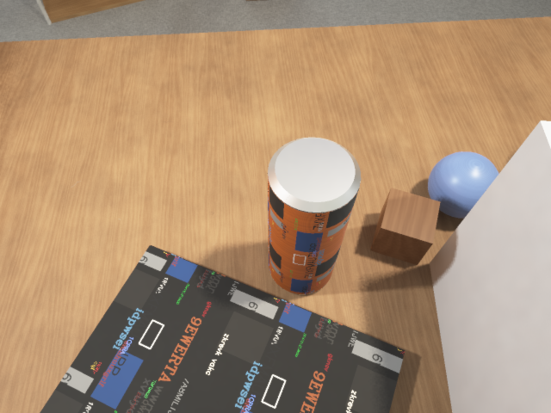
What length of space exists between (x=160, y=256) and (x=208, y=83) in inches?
8.61

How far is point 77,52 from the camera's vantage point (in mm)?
488

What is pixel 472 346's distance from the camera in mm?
266

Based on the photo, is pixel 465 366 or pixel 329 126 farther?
pixel 329 126

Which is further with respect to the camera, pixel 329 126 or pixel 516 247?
pixel 329 126

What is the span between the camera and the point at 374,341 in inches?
11.81

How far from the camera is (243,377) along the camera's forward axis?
28.6 cm

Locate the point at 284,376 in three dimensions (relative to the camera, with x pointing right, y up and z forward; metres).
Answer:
(0.006, -0.117, 0.287)

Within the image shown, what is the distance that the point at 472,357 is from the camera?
10.45 inches

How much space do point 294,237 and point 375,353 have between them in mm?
113

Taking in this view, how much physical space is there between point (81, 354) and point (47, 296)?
6.7cm

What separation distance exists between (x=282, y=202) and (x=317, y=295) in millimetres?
132

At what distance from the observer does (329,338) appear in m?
0.30

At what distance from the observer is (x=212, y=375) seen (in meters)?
0.29

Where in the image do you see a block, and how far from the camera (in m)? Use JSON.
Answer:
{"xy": [405, 226], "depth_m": 0.323}

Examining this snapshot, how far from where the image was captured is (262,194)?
0.39 metres

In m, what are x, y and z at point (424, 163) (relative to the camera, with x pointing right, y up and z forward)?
(0.145, 0.041, 0.406)

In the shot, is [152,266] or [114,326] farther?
[152,266]
